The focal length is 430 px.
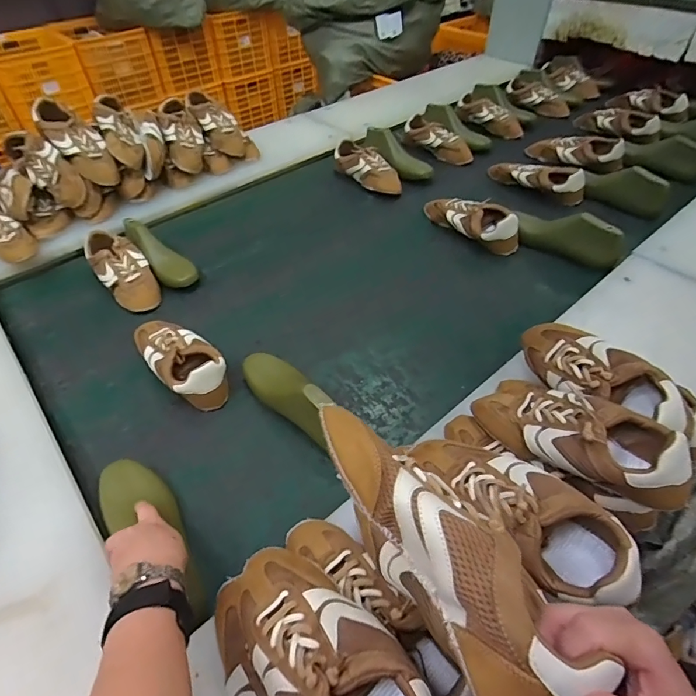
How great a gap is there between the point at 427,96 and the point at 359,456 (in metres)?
1.591

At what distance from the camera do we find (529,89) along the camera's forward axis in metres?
1.543

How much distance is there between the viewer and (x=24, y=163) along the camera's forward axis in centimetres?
94.4

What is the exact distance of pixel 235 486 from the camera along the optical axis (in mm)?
610

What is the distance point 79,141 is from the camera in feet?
3.177

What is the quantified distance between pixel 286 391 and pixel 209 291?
37.3 centimetres

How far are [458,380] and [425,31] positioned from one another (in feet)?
5.925

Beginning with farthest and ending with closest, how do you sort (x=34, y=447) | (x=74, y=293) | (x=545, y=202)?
(x=545, y=202)
(x=74, y=293)
(x=34, y=447)

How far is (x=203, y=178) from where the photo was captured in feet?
3.682

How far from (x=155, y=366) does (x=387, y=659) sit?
0.549 metres

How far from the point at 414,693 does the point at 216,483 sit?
15.30 inches

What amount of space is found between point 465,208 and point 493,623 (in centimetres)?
91.3

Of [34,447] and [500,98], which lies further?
[500,98]

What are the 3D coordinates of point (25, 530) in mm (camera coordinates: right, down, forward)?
(-394, 223, 525)

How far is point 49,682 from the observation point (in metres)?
0.434

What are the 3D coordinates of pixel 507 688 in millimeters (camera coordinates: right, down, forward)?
(83, 178, 224)

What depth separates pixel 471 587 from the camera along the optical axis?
0.774 feet

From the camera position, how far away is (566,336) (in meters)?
0.603

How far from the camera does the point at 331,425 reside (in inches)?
12.27

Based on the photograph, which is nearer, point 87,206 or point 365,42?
point 87,206

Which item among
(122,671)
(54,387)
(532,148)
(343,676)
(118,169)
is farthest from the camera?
(532,148)

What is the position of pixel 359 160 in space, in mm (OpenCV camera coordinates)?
(31, -501, 1150)

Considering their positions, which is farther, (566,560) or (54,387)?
(54,387)
